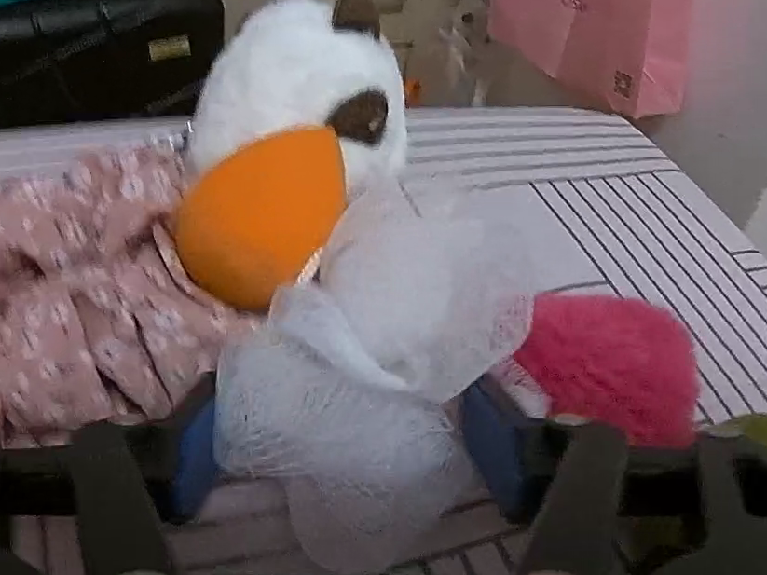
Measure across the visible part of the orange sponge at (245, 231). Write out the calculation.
Physical size ≈ 5.3 cm
Edge pixels: (196, 281), (337, 139)
Size in the image = √((337 - 196)² + (281 - 139)²) = 200 px
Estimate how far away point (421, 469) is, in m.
0.129
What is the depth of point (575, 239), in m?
0.258
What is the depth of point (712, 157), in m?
0.718
